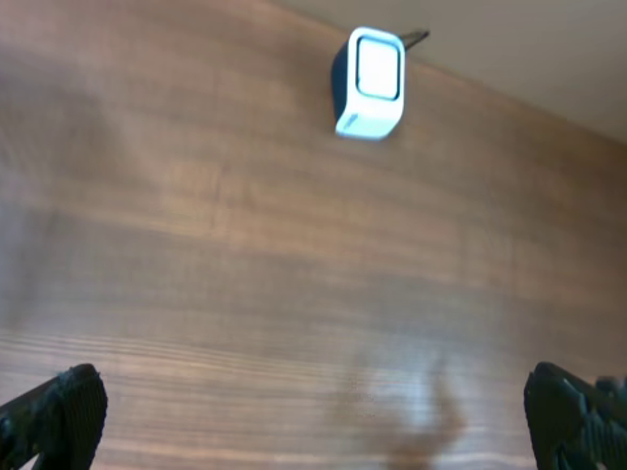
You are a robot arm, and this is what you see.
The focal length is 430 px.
the surface at (x=367, y=379) distance from the surface at (x=425, y=175) ... 31.3 centimetres
distance camera to the surface at (x=239, y=39) ... 58.0 centimetres
the surface at (x=367, y=379) distance to camera ... 50.7 centimetres
